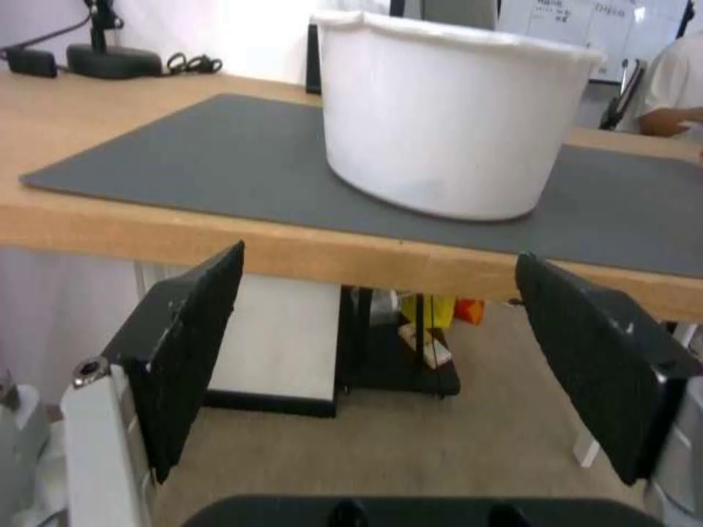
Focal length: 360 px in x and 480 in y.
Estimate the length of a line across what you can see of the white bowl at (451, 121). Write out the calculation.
Physical size: about 18.7 cm
Opposite edges: (324, 101), (563, 139)
Apparent size = sqrt((563 - 324)^2 + (139 - 101)^2) = 242 px
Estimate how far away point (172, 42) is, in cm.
78.3
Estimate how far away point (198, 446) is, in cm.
103.6
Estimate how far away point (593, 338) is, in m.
0.09
